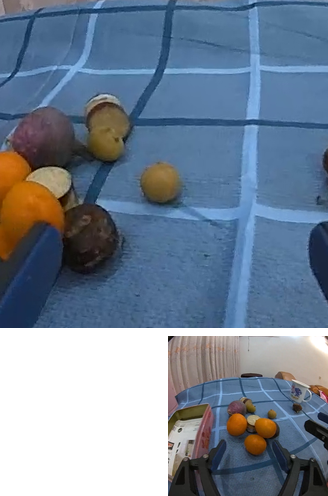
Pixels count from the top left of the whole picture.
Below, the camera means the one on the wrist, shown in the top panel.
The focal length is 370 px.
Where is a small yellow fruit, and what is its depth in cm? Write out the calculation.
Pixel: (159, 182)
Opposite edges: (140, 183), (182, 183)
Size in the image = 182 - 140 = 42 px
Physical size ~ 2.7 cm
Depth = focal length * physical size / size in the image = 370 * 2.7 / 42 = 23.8 cm
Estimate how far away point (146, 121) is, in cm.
31.9
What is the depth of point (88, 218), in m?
0.191
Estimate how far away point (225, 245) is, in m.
0.198
